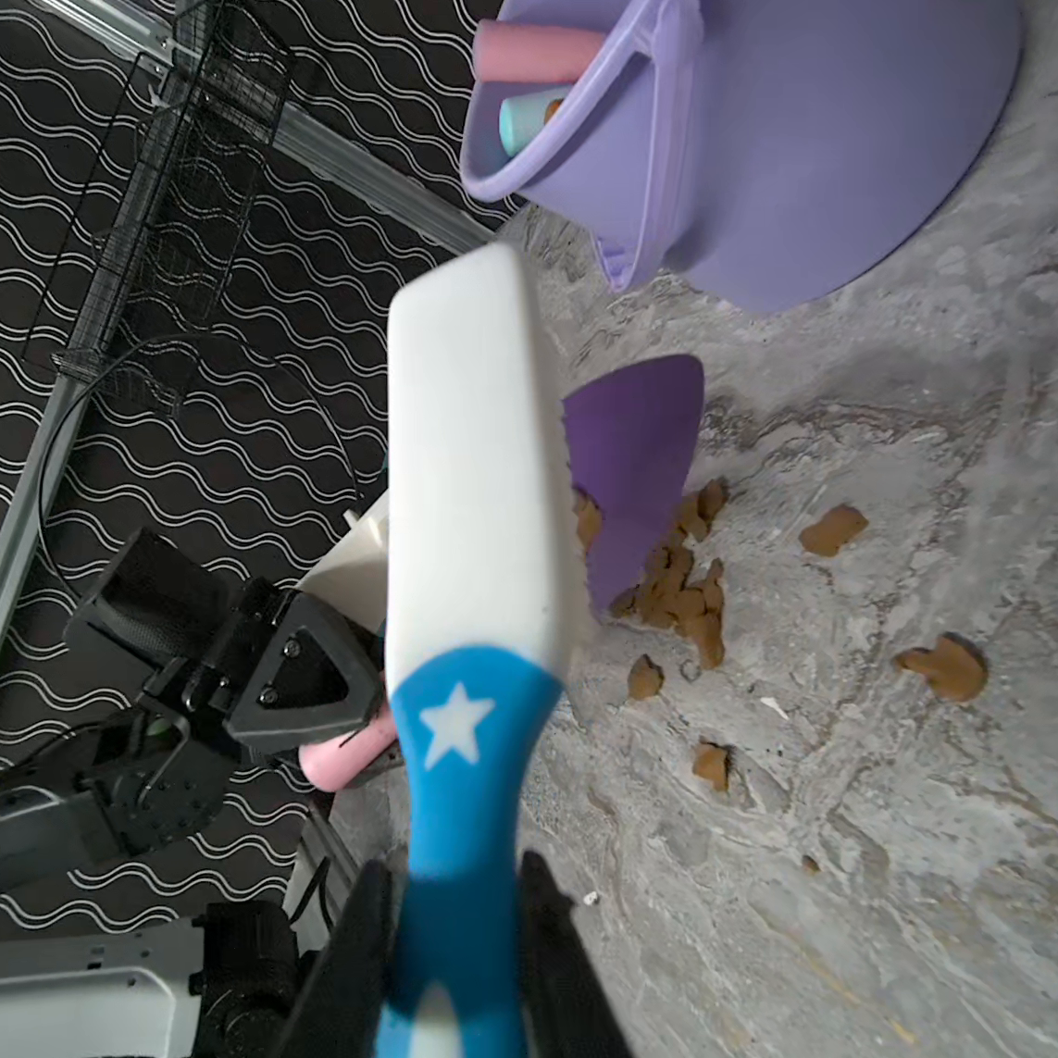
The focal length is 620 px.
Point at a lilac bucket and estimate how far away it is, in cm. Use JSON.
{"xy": [756, 141], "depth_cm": 23.4}
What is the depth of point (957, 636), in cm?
22.8
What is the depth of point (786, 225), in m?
0.265
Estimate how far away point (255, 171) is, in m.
0.734
